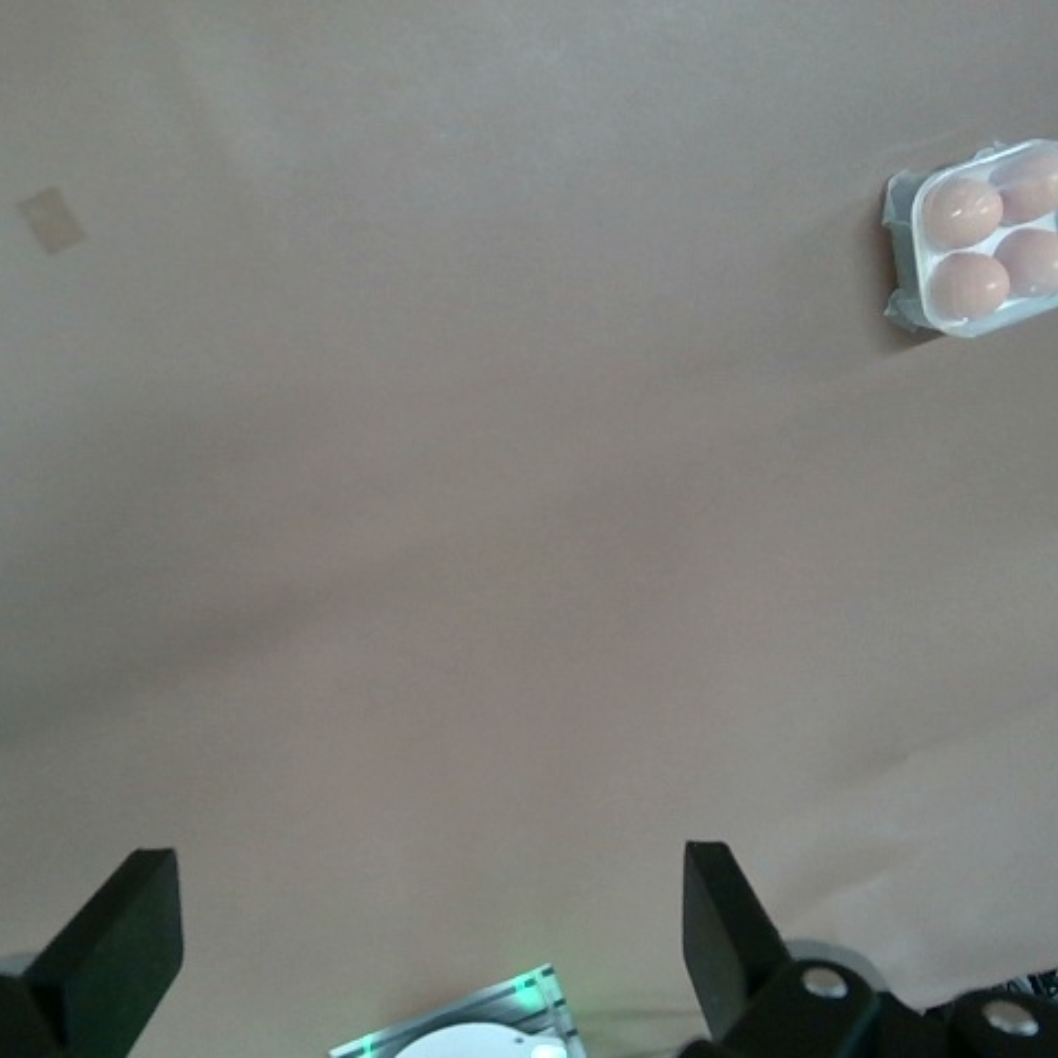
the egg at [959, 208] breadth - 4.4 cm
